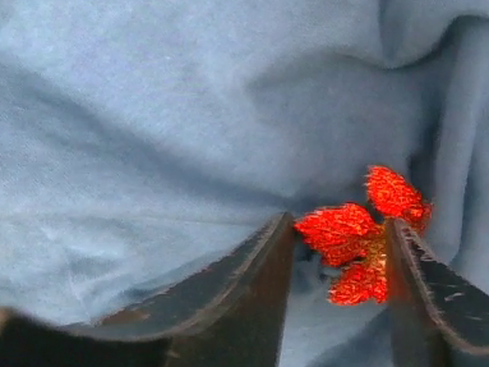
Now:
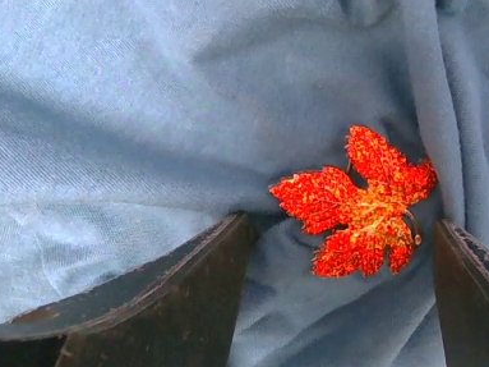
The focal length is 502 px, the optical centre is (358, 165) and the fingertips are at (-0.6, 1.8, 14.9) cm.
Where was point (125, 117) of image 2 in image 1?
[165, 129]
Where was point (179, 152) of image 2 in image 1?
[212, 170]
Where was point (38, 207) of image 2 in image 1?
[72, 222]
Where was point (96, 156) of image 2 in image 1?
[136, 173]
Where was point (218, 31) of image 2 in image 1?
[275, 61]
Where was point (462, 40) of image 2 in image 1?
out of view
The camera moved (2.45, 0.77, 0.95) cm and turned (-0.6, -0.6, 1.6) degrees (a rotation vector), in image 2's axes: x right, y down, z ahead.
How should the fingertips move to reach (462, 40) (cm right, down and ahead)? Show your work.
In image 1: out of view, so can't triangulate
Estimated depth ≈ 13.5 cm
Right of the camera = (x - centre x) × depth / focal length = (462 - 358) × 13.5 / 502 = 2.8 cm
Down from the camera = (y - centre y) × depth / focal length = (40 - 165) × 13.5 / 502 = -3.4 cm
From the fingertips = (right, down, depth) - fingertips = (2.8, -3.4, 13.5) - (-0.6, 1.8, 14.9) = (3.4, -5.2, -1.4) cm
Between the fingers? no
